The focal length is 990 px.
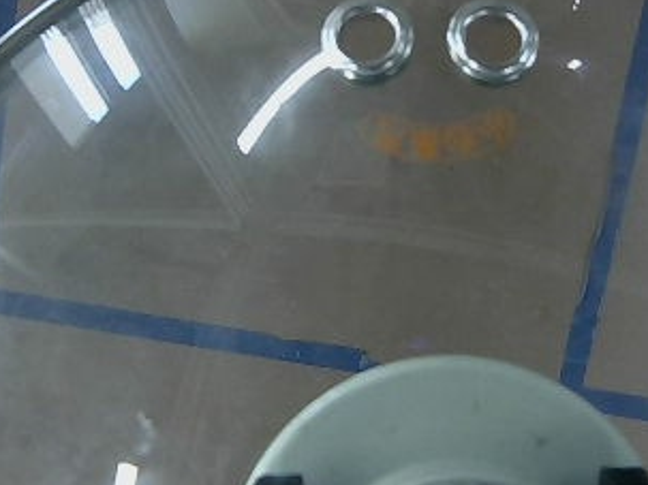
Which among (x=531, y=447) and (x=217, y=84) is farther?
(x=217, y=84)

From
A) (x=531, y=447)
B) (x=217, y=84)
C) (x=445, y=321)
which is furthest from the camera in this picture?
(x=445, y=321)

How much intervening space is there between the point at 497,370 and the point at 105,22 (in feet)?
0.360

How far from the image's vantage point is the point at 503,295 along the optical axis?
37.1 cm

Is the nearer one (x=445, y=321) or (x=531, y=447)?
(x=531, y=447)

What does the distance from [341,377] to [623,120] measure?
0.127m

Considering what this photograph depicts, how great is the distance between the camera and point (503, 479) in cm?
14.4

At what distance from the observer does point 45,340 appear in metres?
0.360

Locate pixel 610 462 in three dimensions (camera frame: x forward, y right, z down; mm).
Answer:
(148, 42, 33)

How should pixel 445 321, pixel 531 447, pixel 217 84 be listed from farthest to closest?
1. pixel 445 321
2. pixel 217 84
3. pixel 531 447

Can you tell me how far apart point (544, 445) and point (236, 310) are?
0.226 metres

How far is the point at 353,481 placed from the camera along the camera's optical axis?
0.150 metres

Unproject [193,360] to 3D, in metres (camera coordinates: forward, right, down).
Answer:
(0.382, -0.049, 0.044)

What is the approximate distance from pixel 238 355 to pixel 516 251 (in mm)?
112

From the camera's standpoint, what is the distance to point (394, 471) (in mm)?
149

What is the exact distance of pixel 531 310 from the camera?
38.3 centimetres

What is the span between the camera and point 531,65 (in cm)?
28.6

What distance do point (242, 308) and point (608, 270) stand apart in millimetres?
139

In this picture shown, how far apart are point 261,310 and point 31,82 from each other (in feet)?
0.575

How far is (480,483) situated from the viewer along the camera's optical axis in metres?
0.137

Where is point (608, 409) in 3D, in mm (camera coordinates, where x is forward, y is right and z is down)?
(400, 115, 67)

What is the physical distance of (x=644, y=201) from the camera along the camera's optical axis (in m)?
0.350
